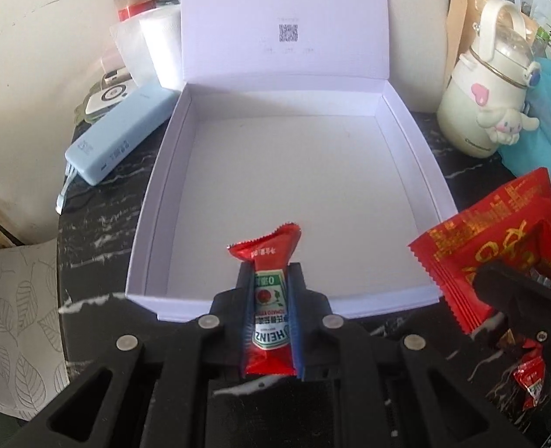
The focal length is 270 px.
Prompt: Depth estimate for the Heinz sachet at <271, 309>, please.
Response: I'd estimate 108 millimeters.

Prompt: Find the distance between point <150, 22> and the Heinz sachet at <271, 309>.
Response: Straight line: 299 millimeters.

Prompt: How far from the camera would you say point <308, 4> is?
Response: The depth is 203 millimeters.

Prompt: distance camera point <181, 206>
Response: Approximately 232 millimeters.

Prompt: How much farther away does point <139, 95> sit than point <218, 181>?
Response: By about 39 millimeters.

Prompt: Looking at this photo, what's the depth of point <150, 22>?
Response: It's roughly 205 millimeters from the lens.

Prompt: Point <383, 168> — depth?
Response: About 252 millimeters.

